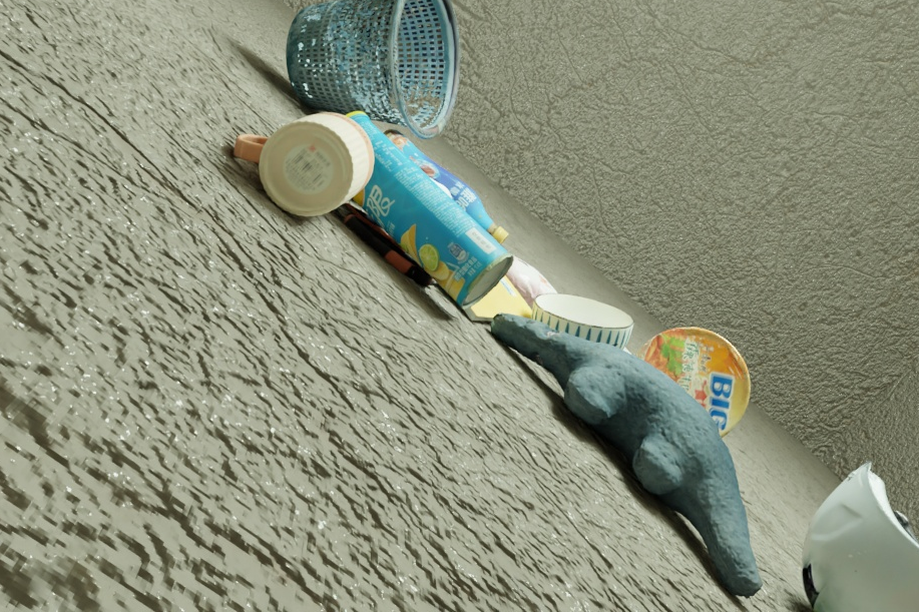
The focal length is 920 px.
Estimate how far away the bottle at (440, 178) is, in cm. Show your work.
Opposite edges: (391, 129), (507, 238)
Real size ≈ 21.8 cm
Size in the image = √((507 − 391)² + (238 − 129)²) = 159 px
Distance = focal length × real size / size in the image = 920 × 21.8 / 159 = 126.1 cm
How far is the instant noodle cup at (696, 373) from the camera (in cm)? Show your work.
Opposite edges: (656, 334), (742, 418)
Real size ≈ 15.6 cm
Size in the image = √((742 − 656)² + (418 − 334)²) = 120 px
Distance = focal length × real size / size in the image = 920 × 15.6 / 120 = 119.6 cm
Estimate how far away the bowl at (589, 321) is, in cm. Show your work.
Opposite edges: (534, 303), (632, 331)
Real size ≈ 11.8 cm
Size in the image = √((632 − 534)² + (331 − 303)²) = 102 px
Distance = focal length × real size / size in the image = 920 × 11.8 / 102 = 106.4 cm
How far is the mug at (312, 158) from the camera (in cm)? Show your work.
Opposite edges: (233, 154), (374, 154)
Real size ≈ 12.1 cm
Size in the image = 374 − 233 = 141 px
Distance = focal length × real size / size in the image = 920 × 12.1 / 141 = 79.0 cm
